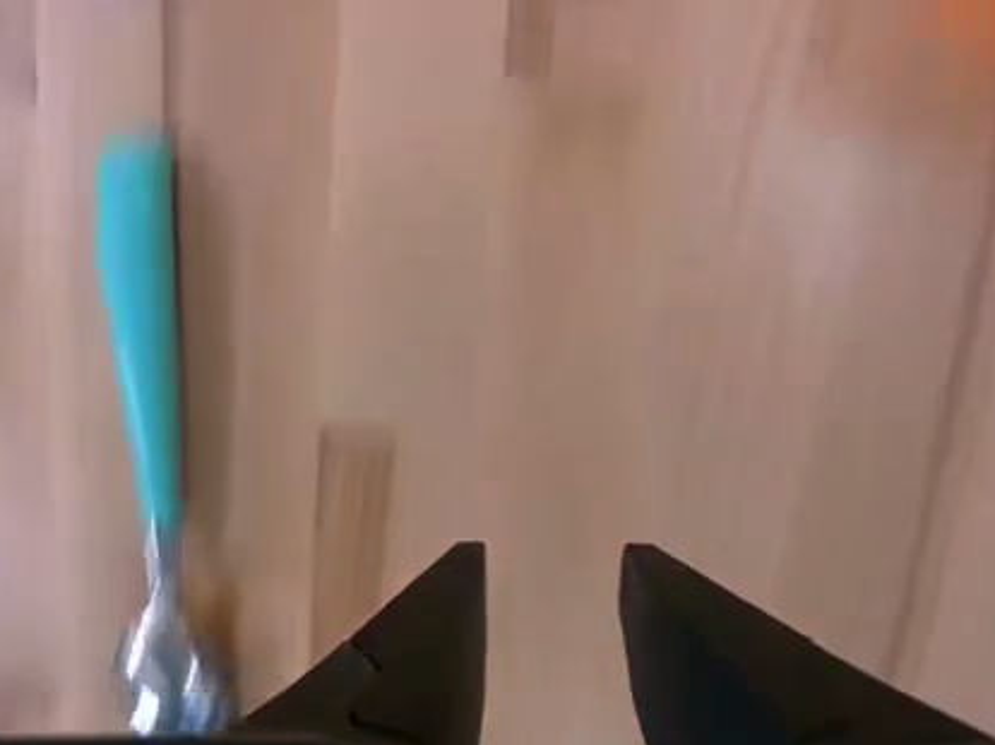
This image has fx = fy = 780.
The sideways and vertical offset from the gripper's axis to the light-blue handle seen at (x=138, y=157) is 4.3 inches to the left and 2.2 inches up.
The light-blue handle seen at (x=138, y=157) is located 7.2 inches from the end effector's fingertips.
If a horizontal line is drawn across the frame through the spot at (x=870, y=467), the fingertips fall below it.
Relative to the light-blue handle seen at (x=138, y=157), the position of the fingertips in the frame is lower.
